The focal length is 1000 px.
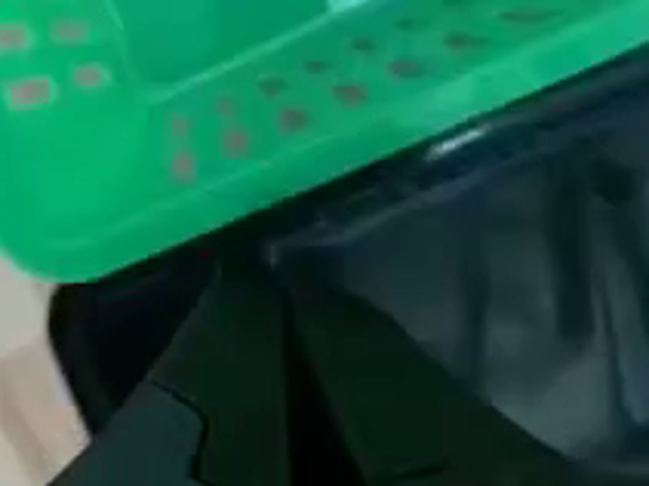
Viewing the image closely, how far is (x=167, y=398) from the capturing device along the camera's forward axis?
7.2cm

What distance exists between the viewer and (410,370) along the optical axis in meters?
0.081

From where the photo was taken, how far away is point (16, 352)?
20.5 cm

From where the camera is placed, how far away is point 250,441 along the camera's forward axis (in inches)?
2.65

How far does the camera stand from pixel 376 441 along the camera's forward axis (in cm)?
7.0

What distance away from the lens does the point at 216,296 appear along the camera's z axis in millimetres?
92

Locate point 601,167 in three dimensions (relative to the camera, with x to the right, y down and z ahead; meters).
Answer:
(0.048, -0.014, 0.188)

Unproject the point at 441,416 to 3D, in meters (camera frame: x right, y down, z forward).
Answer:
(0.008, 0.012, 0.073)

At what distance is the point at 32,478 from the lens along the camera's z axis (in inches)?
8.27

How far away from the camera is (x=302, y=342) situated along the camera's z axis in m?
0.085

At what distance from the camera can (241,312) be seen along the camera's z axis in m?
0.089
